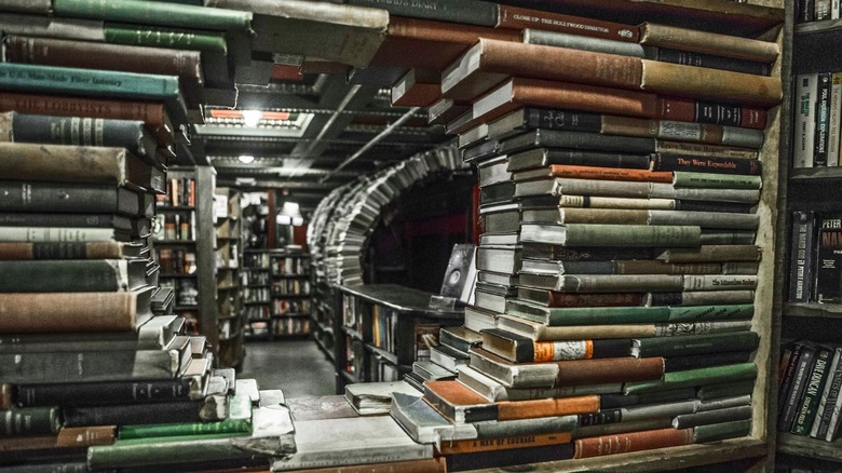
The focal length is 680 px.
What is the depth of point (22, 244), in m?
1.171
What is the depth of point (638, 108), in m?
1.473
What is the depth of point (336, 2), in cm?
128.8
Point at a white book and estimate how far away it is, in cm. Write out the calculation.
Location: (804, 120)
Opposite edges: (801, 166), (806, 73)
Span in the image = √((806 − 801)² + (166 − 73)²) = 93 px
Actual span ≈ 22.7 cm
Distance from the camera = focal length × actual span / span in the image = 680 × 22.7 / 93 = 166.0 cm
